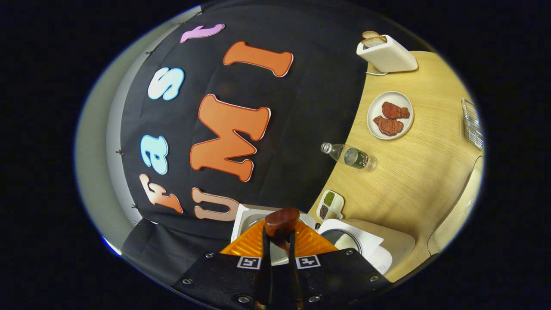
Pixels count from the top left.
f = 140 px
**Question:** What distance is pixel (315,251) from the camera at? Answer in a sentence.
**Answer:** Pixel (315,251) is at a depth of 0.075 meters.

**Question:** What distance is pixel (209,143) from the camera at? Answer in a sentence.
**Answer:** Pixel (209,143) is at a depth of 0.524 meters.

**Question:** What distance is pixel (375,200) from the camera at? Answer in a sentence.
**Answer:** Pixel (375,200) is at a depth of 0.343 meters.

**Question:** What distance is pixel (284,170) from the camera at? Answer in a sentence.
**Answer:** Pixel (284,170) is at a depth of 0.625 meters.

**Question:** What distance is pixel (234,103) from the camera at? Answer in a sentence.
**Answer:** Pixel (234,103) is at a depth of 0.481 meters.

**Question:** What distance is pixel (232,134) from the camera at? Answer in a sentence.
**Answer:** Pixel (232,134) is at a depth of 0.525 meters.

